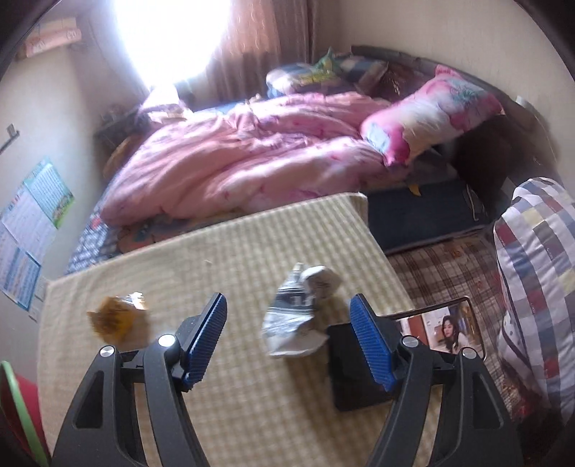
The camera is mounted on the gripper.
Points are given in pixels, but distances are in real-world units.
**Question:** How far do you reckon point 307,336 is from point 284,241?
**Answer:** 118 millimeters.

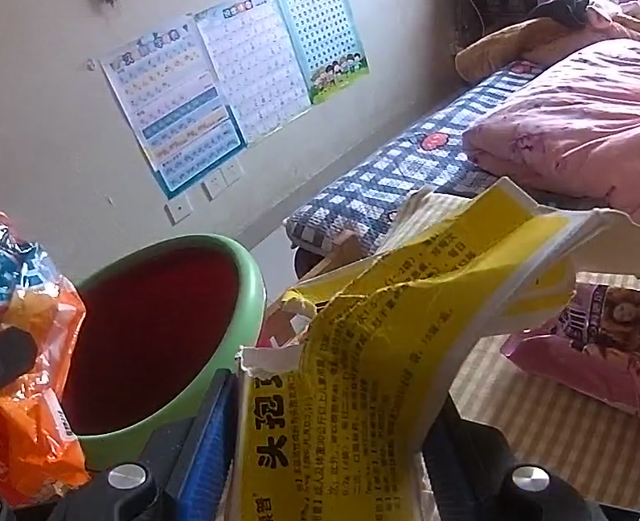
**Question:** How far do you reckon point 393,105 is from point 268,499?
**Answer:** 2486 millimeters.

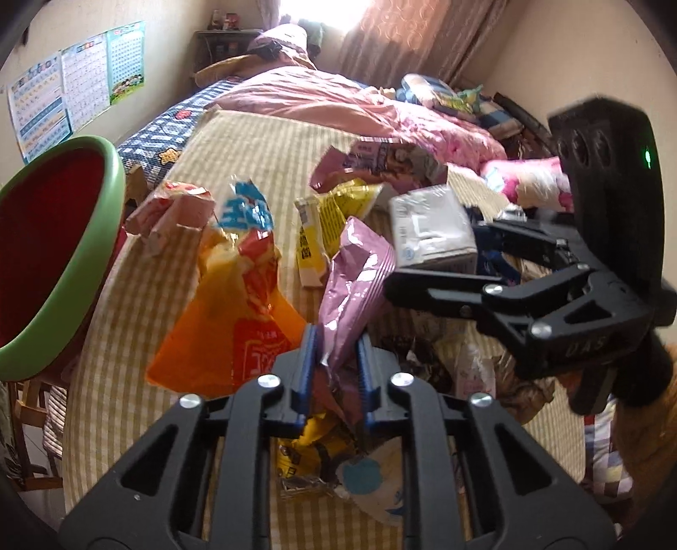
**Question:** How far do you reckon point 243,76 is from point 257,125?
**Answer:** 1398 millimeters.

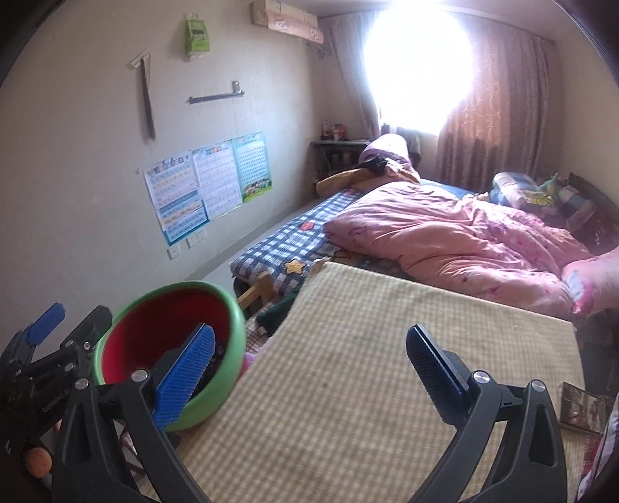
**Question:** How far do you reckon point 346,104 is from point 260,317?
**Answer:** 2664 millimeters.

